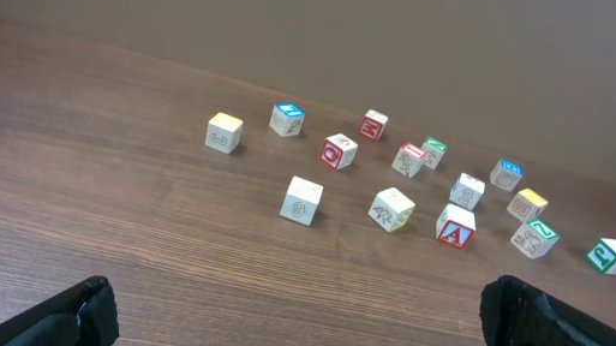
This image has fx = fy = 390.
What's the as-the-crow-flies distance from the surface at column 275, row 228 to the surface at column 460, row 165?
Answer: 347 mm
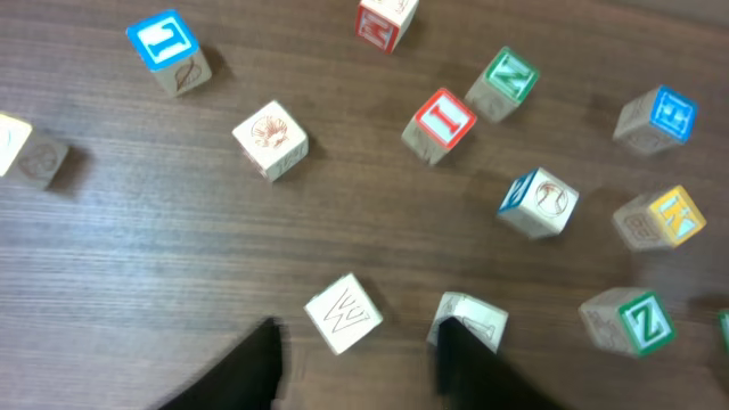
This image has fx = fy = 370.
What's the as-the-crow-flies distance from the surface at column 346, row 150 to the surface at column 349, row 199?
Answer: 32 mm
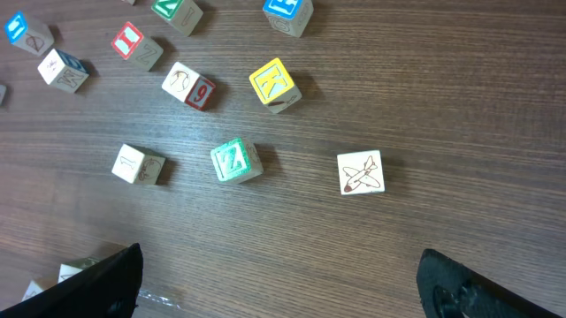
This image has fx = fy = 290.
What's the as-the-crow-flies distance from the surface at column 446, row 65 to the surface at column 284, row 53?
Answer: 135 mm
